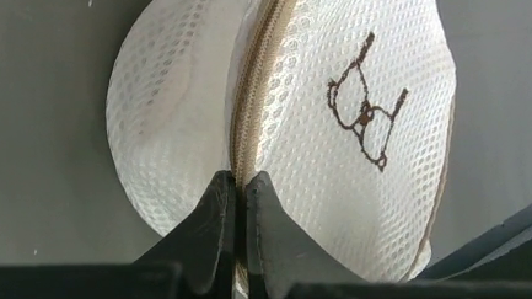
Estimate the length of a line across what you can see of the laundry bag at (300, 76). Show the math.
Physical size ≈ 15.0 cm
Opposite edges: (125, 43), (452, 105)
Size in the image = sqrt((452 - 125)^2 + (105 - 43)^2) = 333 px
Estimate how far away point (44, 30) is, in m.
0.201
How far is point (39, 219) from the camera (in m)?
0.202
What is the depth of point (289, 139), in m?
0.154
